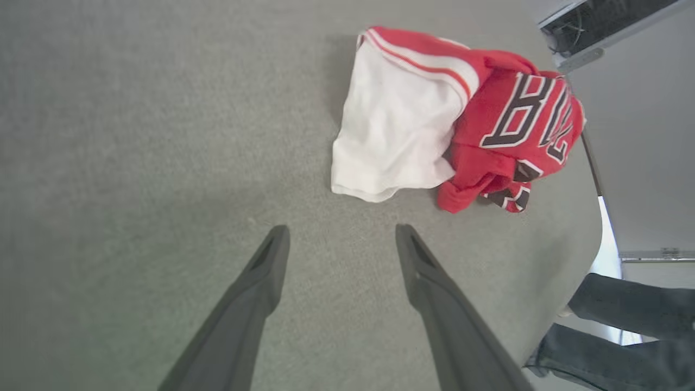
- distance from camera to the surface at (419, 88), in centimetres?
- Its depth is about 19.5 cm.
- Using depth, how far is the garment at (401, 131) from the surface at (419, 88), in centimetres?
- Best guess: 3.3 cm.
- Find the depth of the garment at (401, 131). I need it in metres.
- Maybe 0.197 m.
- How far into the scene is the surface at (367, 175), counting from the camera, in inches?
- 7.9 in, roughly.
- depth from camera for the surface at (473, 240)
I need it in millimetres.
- Roughly 271 mm.
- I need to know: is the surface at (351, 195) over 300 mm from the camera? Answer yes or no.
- No
